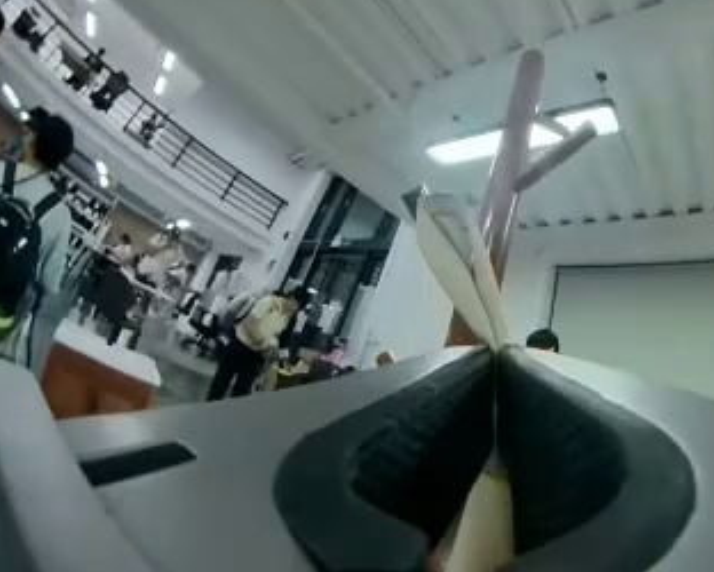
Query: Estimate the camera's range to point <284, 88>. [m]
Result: 4.95
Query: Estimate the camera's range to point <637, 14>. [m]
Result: 1.77
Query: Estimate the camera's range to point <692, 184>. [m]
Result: 3.27
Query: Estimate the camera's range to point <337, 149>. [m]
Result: 5.66
